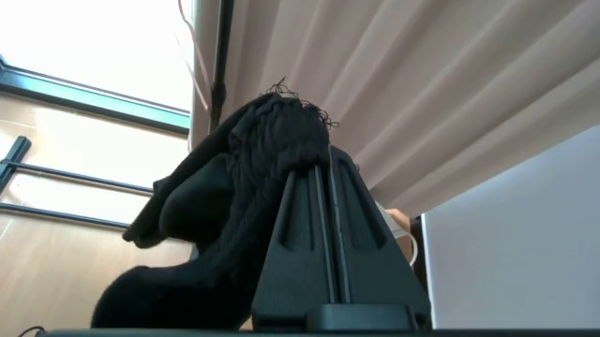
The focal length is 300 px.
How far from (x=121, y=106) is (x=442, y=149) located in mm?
1181

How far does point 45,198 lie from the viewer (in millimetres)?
1014

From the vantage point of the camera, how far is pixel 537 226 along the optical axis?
0.967 m

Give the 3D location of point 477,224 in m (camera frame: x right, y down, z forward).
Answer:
(0.707, 0.222, 1.184)

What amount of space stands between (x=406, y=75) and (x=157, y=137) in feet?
3.248

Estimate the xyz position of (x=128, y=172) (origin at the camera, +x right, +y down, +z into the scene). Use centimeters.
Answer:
(-64.2, 1.8, 113.9)

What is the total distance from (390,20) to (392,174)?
57.4 centimetres

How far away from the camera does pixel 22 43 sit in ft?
3.366

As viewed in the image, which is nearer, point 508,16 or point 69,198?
point 508,16

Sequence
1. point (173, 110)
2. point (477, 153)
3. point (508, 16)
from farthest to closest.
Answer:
1. point (173, 110)
2. point (477, 153)
3. point (508, 16)

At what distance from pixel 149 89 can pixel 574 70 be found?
132.6cm

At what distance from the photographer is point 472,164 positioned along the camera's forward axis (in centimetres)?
96.1

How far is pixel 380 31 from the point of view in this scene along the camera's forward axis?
610mm

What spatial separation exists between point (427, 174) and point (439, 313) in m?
0.662

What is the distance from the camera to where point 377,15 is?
0.586m

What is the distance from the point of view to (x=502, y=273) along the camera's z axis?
1.053 m

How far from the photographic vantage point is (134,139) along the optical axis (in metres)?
1.199

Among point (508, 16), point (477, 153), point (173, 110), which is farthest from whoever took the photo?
point (173, 110)

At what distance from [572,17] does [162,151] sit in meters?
1.255

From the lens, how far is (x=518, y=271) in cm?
100.2

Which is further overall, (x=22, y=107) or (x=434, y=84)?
(x=22, y=107)

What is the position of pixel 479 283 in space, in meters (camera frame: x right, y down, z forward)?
(0.683, 0.436, 1.129)

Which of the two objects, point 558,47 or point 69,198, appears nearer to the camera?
point 558,47
